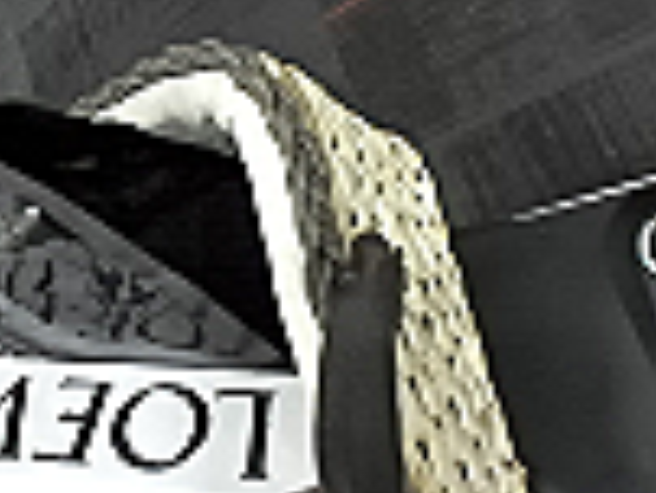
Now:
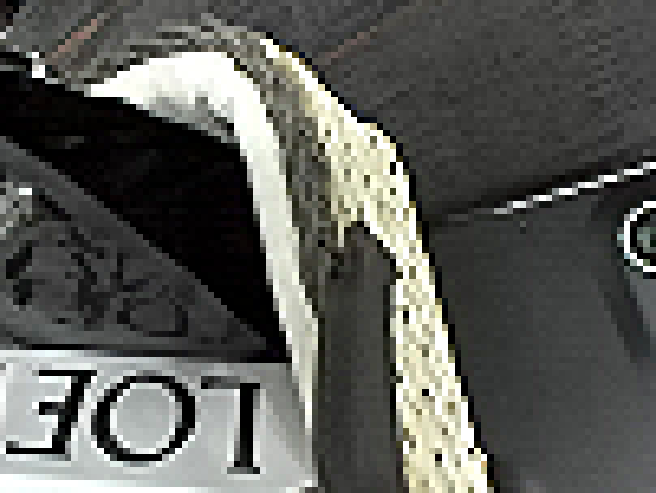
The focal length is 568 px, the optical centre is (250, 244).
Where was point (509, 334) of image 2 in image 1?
[530, 339]
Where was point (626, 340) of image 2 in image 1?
[646, 346]
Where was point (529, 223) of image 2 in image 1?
[549, 230]
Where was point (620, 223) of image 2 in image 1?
[640, 230]
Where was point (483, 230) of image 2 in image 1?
[504, 237]
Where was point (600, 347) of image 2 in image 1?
[620, 352]
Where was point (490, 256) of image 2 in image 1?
[510, 262]
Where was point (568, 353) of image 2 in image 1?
[588, 358]
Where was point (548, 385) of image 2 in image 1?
[569, 390]
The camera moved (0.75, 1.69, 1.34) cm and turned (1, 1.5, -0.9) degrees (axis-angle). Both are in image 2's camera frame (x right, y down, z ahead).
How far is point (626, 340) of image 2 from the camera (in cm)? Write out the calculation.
Same point in image 1: (646, 346)
Lens distortion: small
Corrected for the turn = (646, 346) rotated by (-1, -1.5, 0.9) degrees = (624, 360)
Disparity in y = 360 - 340 = 20 px
Pixels from centre = 360 - 244 = 116 px
Depth = (focal length * move down - pixels from centre * move ahead) / disparity = (568 * 1.69 - 116 * 1.34) / 20 = (959.92 - 155.44) / 20 = 804.48 / 20 = 40.2 cm
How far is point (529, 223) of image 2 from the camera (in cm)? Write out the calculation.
Same point in image 1: (549, 230)
Lens distortion: small
Corrected for the turn = (549, 230) rotated by (-1, -1.5, 0.9) degrees = (530, 245)
Disparity in y = 245 - 223 = 22 px
Pixels from centre = 245 - 244 = 1 px
Depth = (focal length * move down - pixels from centre * move ahead) / disparity = (568 * 1.69 - 1 * 1.34) / 22 = (959.92 - 1.34) / 22 = 958.58 / 22 = 43.6 cm
